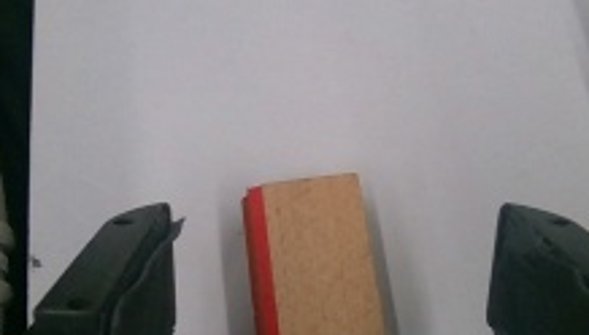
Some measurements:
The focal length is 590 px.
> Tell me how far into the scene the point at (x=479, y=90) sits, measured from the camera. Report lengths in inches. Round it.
6
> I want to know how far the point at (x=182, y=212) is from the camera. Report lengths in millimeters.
137
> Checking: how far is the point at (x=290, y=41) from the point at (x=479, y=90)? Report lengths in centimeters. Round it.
5
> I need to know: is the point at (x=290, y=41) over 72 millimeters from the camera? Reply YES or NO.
YES
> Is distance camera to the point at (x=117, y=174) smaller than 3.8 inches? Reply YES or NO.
NO
